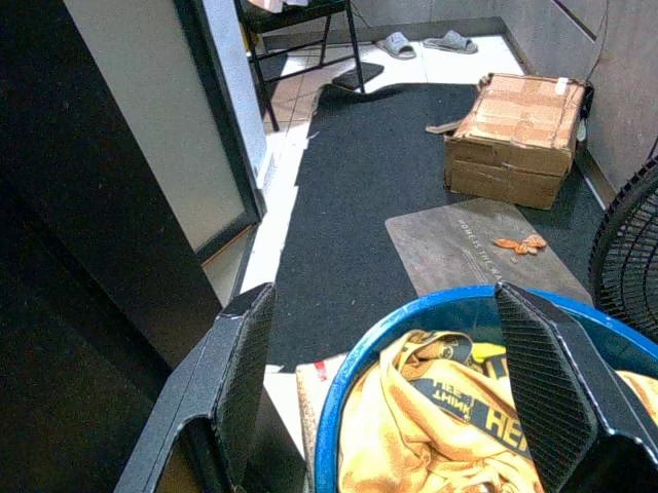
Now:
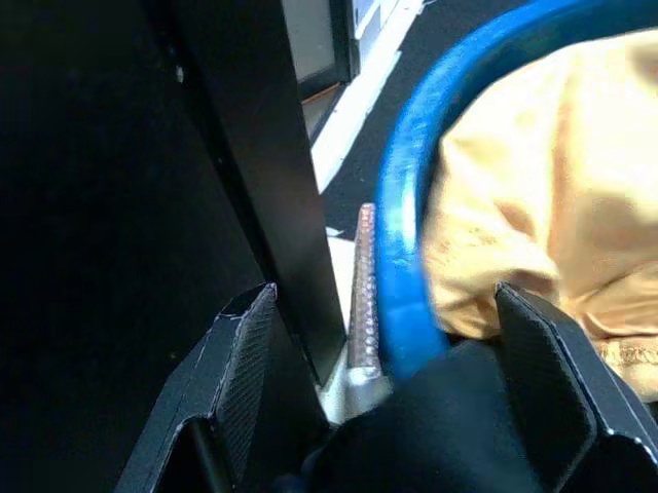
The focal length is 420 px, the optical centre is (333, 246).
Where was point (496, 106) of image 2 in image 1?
[366, 408]
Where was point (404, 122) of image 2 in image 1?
[324, 427]
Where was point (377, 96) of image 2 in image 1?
[286, 231]
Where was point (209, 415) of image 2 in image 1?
on the gripper
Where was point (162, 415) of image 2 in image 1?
on the gripper
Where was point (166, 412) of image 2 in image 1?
on the gripper
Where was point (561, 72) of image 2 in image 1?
[394, 376]
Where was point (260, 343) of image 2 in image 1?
on the gripper
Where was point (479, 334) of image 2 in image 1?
out of view
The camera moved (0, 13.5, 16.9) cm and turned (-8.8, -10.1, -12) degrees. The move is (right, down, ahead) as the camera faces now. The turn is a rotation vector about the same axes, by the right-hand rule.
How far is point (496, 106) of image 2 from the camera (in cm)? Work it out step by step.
In image 1: (366, 408)
Lens distortion: small
Without the rotation = (366, 408) rotated by (8.8, 10.1, 12) degrees = (411, 351)
Parallax in y = 351 − 106 = 245 px
Pixels from centre = 351 − 246 = 105 px
Depth = (focal length × move down − pixels from centre × move ahead) / parallax = (420 × 13.5 − 105 × 16.9) / 245 = (5670 − 1774.5) / 245 = 3895.5 / 245 = 15.9 cm
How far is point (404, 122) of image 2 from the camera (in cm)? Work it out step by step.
In image 1: (324, 427)
Lens distortion: small
Without the rotation = (324, 427) rotated by (8.8, 10.1, 12) degrees = (367, 358)
Parallax in y = 358 − 122 = 236 px
Pixels from centre = 358 − 246 = 112 px
Depth = (focal length × move down − pixels from centre × move ahead) / parallax = (420 × 13.5 − 112 × 16.9) / 236 = (5670 − 1892.8) / 236 = 3777.2 / 236 = 16.0 cm
